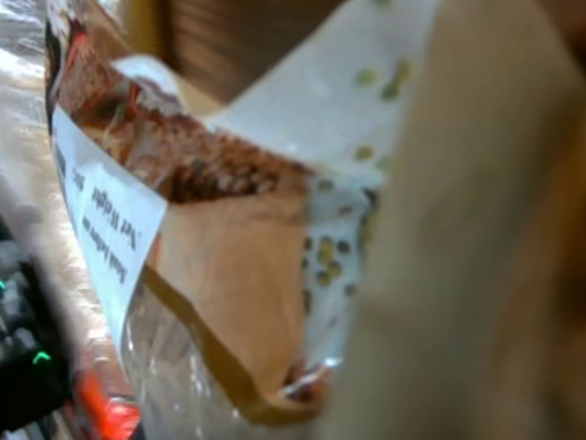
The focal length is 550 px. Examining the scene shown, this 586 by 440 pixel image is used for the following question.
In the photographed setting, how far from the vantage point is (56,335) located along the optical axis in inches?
19.08

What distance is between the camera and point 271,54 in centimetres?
10.7

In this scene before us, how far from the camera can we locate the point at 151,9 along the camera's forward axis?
0.128 m

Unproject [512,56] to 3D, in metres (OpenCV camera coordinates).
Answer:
(0.024, -0.018, 0.059)

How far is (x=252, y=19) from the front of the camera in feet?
0.354

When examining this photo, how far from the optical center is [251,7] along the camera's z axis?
0.107 metres

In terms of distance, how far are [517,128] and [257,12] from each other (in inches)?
2.53

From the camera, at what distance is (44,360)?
48.9 centimetres

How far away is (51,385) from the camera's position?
499 mm

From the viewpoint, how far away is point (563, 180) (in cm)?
6.0

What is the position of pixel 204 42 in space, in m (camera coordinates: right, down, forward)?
(-0.021, -0.041, 0.124)

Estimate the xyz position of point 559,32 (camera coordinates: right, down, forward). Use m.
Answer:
(0.029, -0.020, 0.060)

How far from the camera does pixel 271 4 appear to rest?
102 mm

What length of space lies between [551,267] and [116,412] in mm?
434
